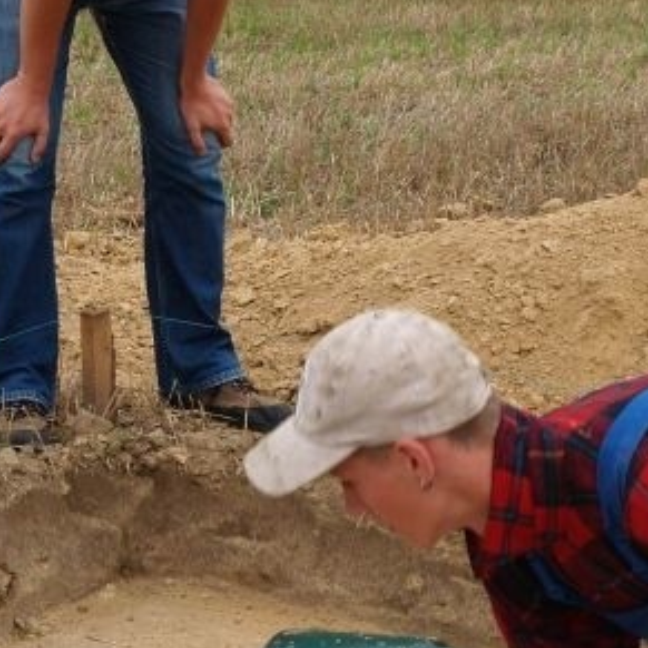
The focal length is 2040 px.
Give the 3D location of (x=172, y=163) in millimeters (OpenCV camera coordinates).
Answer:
(-415, -439, 5609)

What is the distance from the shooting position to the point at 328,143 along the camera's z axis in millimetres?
9950

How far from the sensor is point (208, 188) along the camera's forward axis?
5.67 meters

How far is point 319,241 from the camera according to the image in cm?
784

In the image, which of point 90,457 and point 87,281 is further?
point 87,281

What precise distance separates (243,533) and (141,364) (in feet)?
2.72

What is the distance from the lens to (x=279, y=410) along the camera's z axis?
5.99m

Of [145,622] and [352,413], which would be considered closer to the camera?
[352,413]

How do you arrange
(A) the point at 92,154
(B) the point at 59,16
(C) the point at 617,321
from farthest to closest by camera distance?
(A) the point at 92,154
(C) the point at 617,321
(B) the point at 59,16

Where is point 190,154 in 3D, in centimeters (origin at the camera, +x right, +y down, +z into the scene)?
(-37, -46, 560)

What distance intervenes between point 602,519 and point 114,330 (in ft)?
14.0

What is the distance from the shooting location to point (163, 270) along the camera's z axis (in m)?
5.80

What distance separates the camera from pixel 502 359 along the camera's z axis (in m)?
6.70

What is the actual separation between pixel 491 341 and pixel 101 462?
5.20 ft

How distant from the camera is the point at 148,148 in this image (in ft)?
18.6

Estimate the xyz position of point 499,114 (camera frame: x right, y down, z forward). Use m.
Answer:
(0.90, -1.07, 10.60)

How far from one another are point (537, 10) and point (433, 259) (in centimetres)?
894

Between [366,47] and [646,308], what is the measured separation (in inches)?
274

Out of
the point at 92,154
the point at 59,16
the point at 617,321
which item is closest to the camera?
the point at 59,16

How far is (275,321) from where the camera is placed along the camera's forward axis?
704 cm

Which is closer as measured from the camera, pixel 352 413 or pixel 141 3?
pixel 352 413

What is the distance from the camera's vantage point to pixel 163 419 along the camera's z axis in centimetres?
595

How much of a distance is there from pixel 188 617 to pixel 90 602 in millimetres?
286
